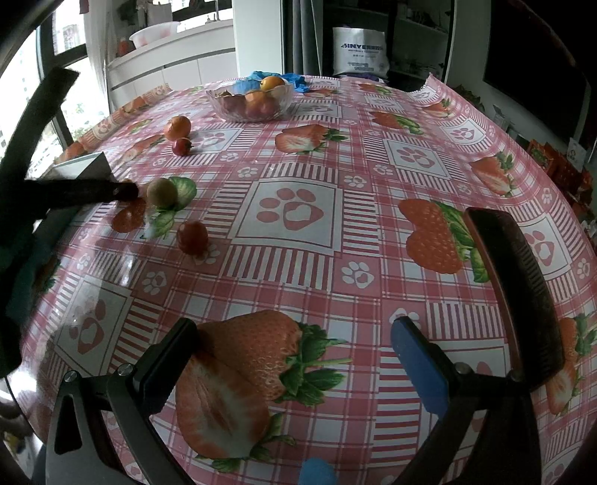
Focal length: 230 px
In camera coordinates, the spot at pixel (341,343) has a depth of 11 cm.
Of the pair the spot at pixel (413,208) and the spot at pixel (320,416), the one farther out is the spot at pixel (413,208).
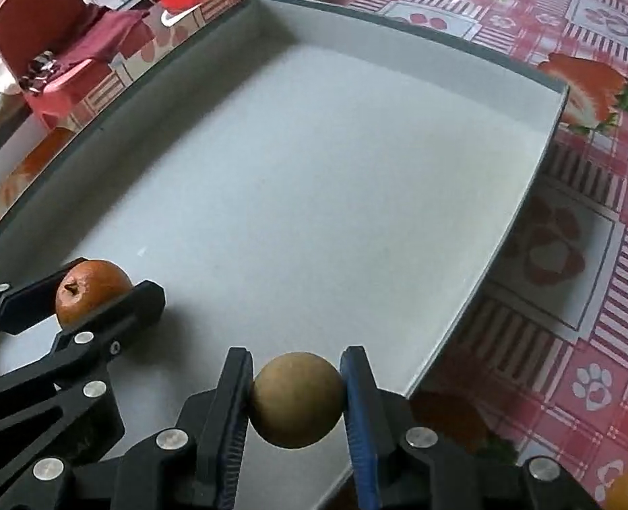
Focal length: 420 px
In camera coordinates, the spot at pixel (182,477) has a depth of 7 cm.
Of the pair the spot at pixel (212,192) and the spot at pixel (62,417), the one farther out is the spot at pixel (212,192).
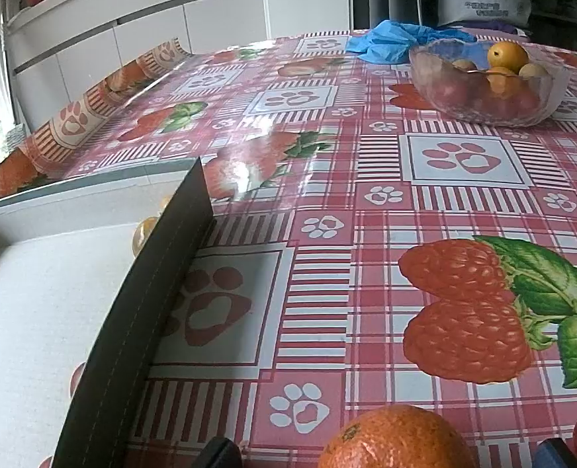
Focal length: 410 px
In camera coordinates, the spot at pixel (291,228) has a depth of 20 cm.
Of the pair the spot at pixel (269,305) and the spot at pixel (517,156), the one farther out is the spot at pixel (517,156).
